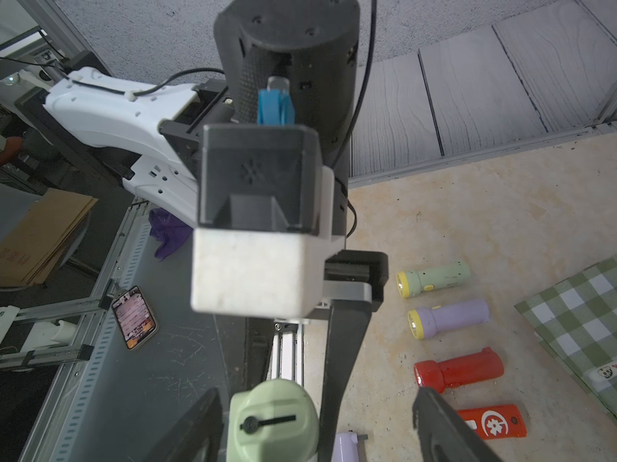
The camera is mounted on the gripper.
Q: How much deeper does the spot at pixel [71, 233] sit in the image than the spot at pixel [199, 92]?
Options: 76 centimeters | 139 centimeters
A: 76 centimeters
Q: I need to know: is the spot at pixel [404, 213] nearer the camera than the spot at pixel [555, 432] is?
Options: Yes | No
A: No
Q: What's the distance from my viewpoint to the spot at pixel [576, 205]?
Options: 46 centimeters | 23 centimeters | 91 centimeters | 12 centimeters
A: 46 centimeters
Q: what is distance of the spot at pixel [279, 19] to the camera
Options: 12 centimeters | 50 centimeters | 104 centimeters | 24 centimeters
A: 12 centimeters
